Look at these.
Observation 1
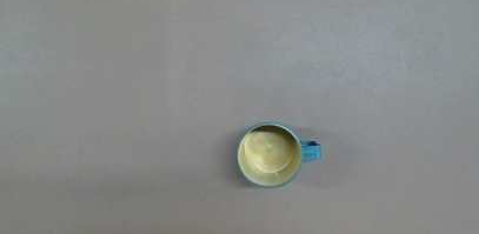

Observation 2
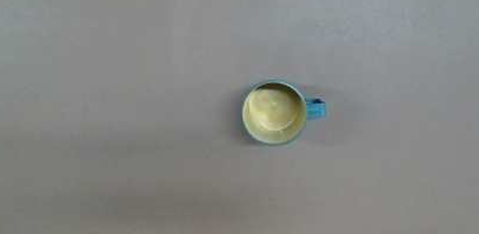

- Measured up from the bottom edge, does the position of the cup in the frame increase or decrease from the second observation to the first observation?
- decrease
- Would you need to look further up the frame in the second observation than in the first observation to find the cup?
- yes
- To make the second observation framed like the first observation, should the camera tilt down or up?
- up
